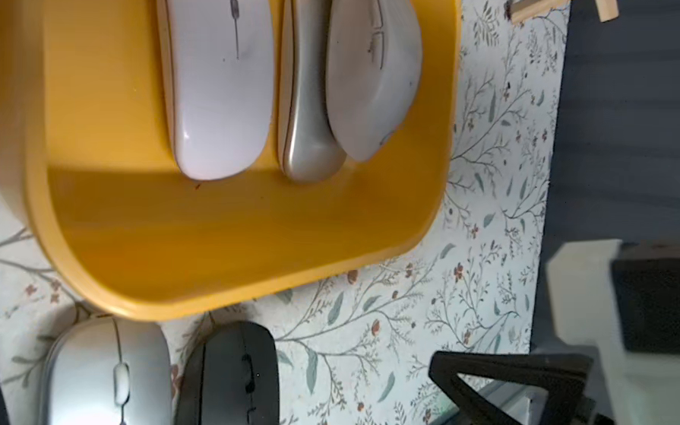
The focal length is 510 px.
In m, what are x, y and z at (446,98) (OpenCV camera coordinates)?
(0.061, -0.063, 0.304)

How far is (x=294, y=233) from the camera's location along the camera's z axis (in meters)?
0.26

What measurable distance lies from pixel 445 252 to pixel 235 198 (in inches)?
10.39

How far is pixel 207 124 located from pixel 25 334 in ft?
0.34

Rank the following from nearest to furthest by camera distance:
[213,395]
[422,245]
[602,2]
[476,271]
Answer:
[213,395]
[422,245]
[602,2]
[476,271]

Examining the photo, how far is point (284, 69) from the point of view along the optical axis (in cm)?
26.3

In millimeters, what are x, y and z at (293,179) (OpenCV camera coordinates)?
(-27, -18, 282)

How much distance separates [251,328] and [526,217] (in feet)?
1.51

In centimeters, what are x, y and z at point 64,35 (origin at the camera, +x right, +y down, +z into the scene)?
(-10.3, -6.2, 18.0)

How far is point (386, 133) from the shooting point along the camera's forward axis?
0.899 feet

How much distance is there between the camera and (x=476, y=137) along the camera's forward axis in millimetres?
496

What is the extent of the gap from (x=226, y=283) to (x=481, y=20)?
1.251 feet

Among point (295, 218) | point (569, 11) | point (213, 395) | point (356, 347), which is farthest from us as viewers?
point (569, 11)

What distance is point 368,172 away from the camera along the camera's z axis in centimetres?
32.6

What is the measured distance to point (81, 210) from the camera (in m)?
0.20

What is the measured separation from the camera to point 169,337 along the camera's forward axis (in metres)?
0.24

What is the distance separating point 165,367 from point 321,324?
0.13 metres

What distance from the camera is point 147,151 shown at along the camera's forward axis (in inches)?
8.50

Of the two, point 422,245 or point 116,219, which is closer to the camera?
point 116,219

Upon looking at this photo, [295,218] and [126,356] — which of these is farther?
[295,218]

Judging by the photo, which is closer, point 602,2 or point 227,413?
point 227,413

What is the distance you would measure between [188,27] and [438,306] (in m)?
0.35

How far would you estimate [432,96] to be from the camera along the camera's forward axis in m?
0.31
